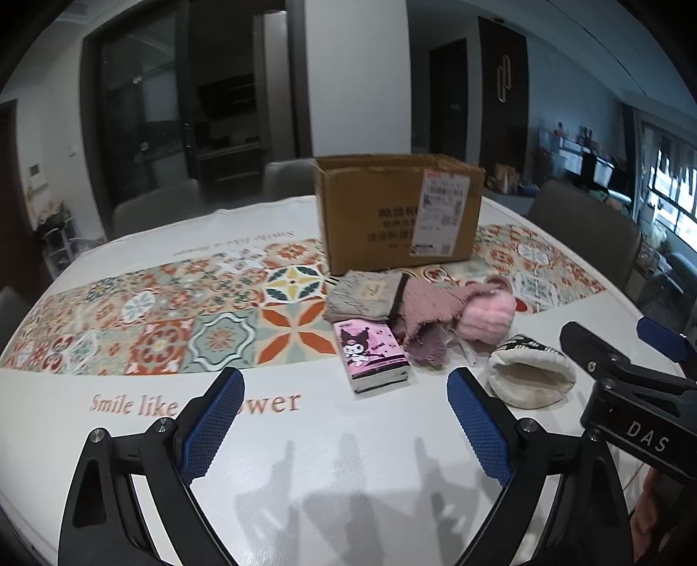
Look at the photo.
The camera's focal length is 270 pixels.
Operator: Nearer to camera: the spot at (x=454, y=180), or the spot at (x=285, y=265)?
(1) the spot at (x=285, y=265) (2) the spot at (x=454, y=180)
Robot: 2
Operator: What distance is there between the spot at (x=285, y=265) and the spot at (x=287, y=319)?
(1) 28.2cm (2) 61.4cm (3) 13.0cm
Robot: 3
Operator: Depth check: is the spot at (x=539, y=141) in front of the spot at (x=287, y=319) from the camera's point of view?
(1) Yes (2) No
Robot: 2
